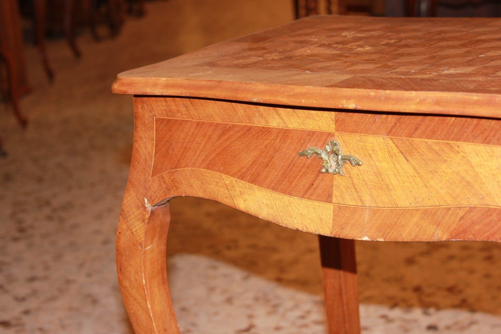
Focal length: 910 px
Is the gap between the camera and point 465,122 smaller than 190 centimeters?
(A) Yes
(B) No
A
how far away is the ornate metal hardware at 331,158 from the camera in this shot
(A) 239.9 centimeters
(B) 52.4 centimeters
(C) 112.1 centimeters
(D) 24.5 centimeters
C
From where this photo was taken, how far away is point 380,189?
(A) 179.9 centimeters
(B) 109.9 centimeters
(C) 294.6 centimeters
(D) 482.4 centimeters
B
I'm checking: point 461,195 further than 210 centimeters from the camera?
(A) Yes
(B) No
B
